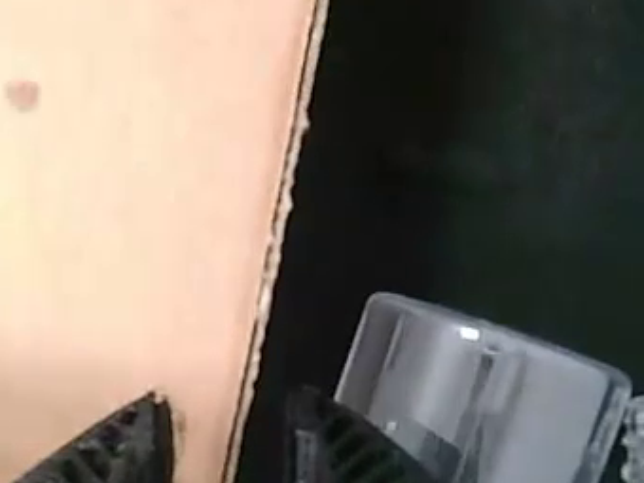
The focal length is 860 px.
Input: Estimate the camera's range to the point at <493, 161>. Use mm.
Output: 161 millimetres
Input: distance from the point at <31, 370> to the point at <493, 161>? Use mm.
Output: 94 millimetres
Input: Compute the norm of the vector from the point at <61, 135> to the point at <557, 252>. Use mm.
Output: 94 millimetres
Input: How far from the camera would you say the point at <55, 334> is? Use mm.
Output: 157 millimetres
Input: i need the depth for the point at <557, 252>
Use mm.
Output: 160 millimetres
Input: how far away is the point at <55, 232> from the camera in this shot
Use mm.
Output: 158 millimetres
